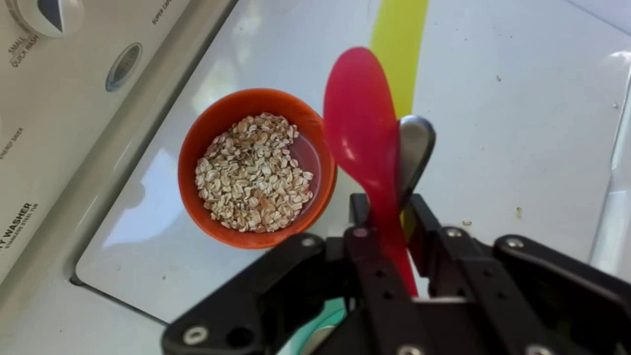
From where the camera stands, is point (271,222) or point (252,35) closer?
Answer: Point (271,222).
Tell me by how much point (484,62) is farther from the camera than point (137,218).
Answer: Approximately 6.9 cm.
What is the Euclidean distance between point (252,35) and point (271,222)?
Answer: Approximately 19.7 cm.
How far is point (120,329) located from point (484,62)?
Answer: Approximately 44.5 cm.
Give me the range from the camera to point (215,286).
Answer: Approximately 32.5 cm.
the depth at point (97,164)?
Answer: Approximately 32.9 cm.
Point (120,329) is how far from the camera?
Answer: Approximately 31.3 cm.
